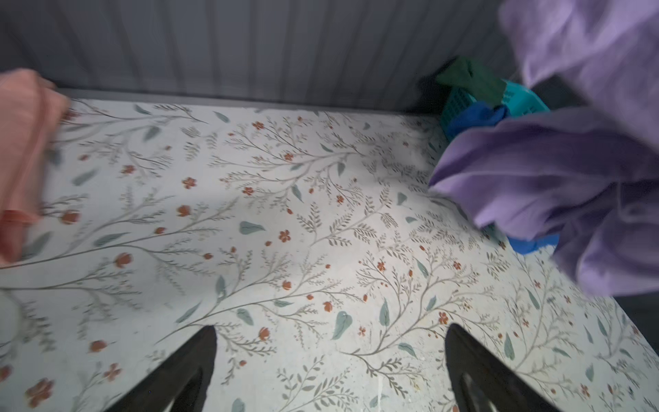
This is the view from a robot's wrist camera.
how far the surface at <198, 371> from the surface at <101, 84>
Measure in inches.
Somewhere around 18.4 inches.

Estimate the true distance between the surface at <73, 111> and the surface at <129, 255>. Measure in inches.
Looks like 8.5 inches.

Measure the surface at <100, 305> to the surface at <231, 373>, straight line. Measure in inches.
approx 5.5 inches

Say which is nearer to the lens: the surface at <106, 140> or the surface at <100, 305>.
Should be the surface at <100, 305>.

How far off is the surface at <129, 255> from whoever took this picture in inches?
Maybe 9.7 inches.

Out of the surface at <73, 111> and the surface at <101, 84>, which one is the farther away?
The surface at <101, 84> is deeper.

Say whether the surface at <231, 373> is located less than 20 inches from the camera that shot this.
yes

